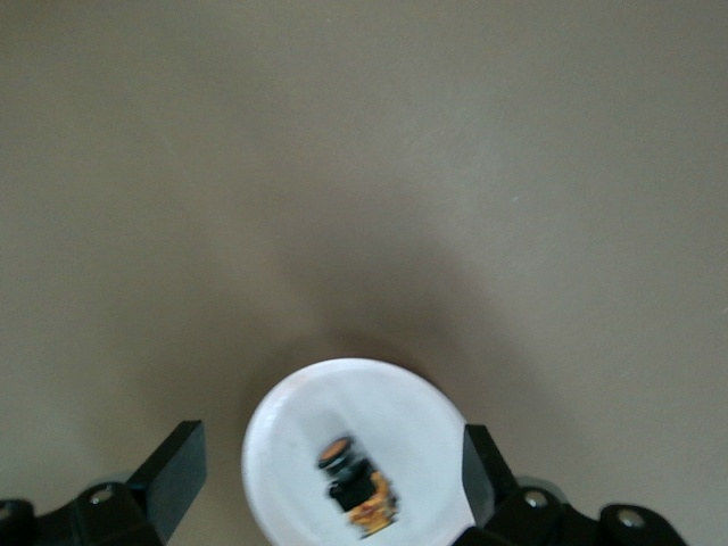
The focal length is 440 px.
- What distance separates point [592, 121] from the camera?
1. 8 inches 2. 5 inches 3. 12 inches 4. 19 inches
- 3
- Let me check the distance from the plate at [283, 456] to the switch at [353, 482].
- 3 inches
- Distance of point [712, 264] from the lens?
1. 12 inches 2. 8 inches 3. 17 inches 4. 6 inches
- 1
- Tell me the distance between the camera and the switch at [353, 482].
1. 13 inches 2. 8 inches 3. 22 inches
- 1
- Checking: how far is point [269, 457] from point [552, 242]?
1. 11 inches 2. 6 inches
- 1
- Taking point [585, 216] as the reference, how far behind it is point [269, 457] in depth?
- 2 inches
